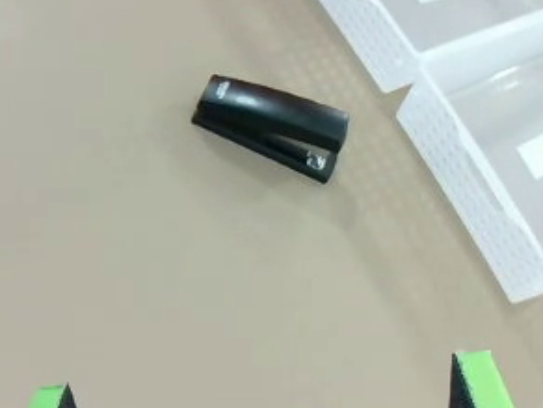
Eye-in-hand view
the depth at the point at (x=134, y=146) (cm)?
Answer:
Around 50.9 cm.
For this image, determine the depth of the point at (x=493, y=0). I need it in cm.
Answer:
Around 69.3 cm.
How much distance lies between the point at (x=493, y=0) and the point at (x=160, y=284), point to point (cm)?
Answer:
Around 48.0 cm.
Which of the two, the point at (x=462, y=211) or the point at (x=160, y=284), is further from the camera?
Answer:
The point at (x=462, y=211).
